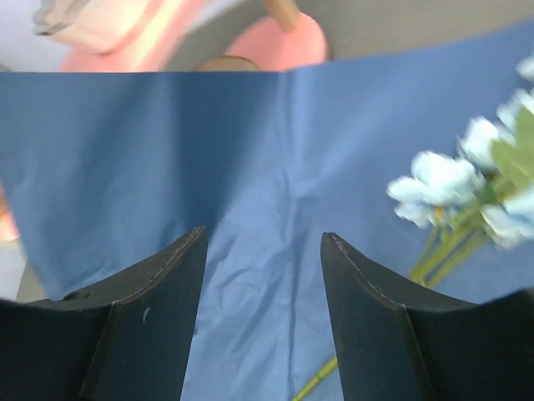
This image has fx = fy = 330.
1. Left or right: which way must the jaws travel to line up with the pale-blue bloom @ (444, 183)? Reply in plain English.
Measured against the claw, the pale-blue bloom @ (444, 183) lies right.
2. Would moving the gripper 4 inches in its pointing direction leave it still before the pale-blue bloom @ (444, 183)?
nope
